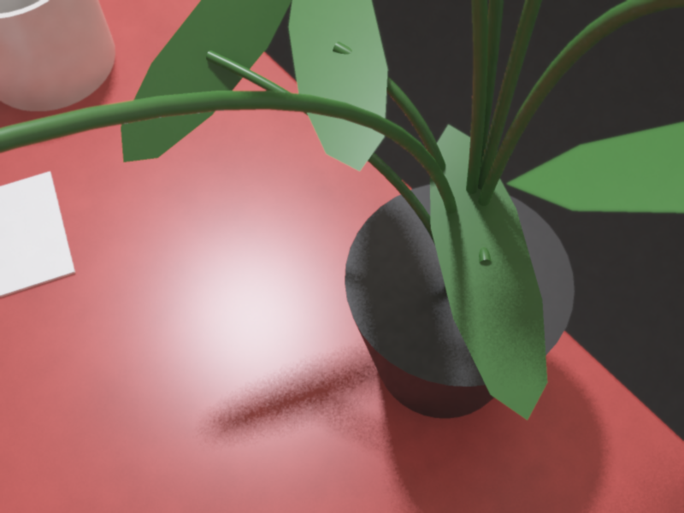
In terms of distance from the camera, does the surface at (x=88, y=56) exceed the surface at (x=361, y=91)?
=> yep
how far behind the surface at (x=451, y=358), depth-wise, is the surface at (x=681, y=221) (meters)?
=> roughly 1.145 meters
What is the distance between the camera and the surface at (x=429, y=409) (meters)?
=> roughly 0.383 meters
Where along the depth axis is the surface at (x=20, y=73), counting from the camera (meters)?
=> roughly 0.467 meters
